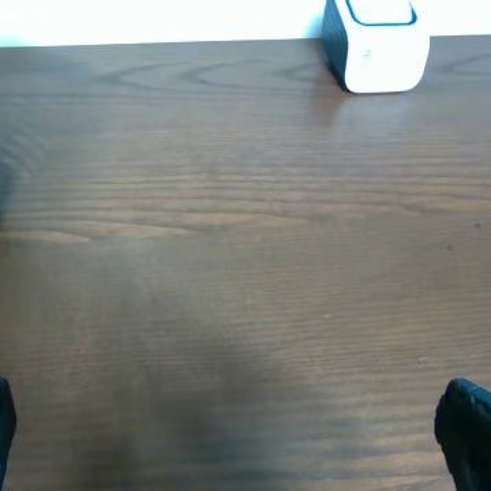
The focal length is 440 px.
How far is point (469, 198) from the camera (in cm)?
35.4
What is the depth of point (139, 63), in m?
0.505
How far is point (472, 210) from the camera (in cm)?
34.4
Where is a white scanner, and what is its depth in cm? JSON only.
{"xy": [375, 36], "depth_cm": 42.8}
